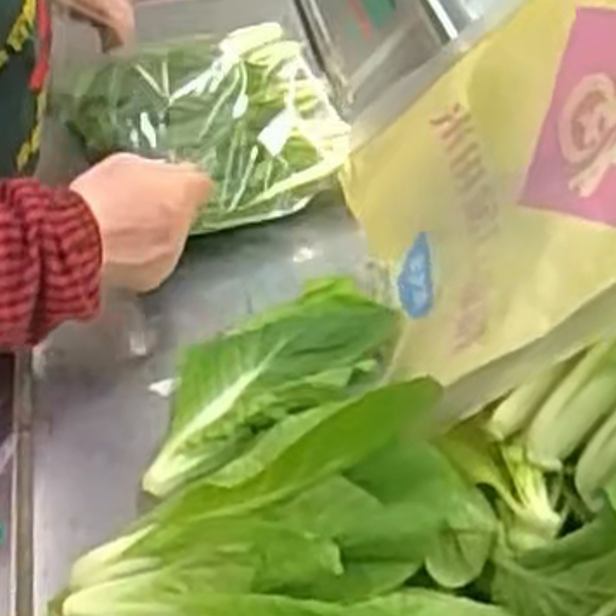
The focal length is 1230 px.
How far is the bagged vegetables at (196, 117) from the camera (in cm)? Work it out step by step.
Endpoints: (87, 158), (336, 109)
Actual span ~ 18.7 cm
Span in the image = sqrt((336 - 87)**2 + (158 - 109)**2) = 254 px
Distance = focal length * actual span / span in the image = 1230 * 18.7 / 254 = 90.6 cm
